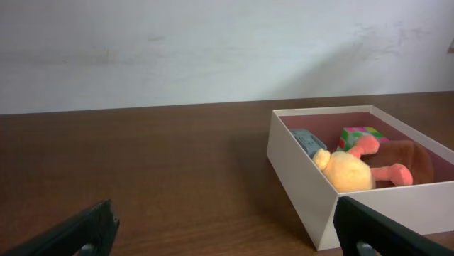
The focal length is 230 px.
the brown plush at (404,152) side-to-side offset = 23.3 cm right
fingertip plane to the brown plush at (404,152) = 18.5 cm
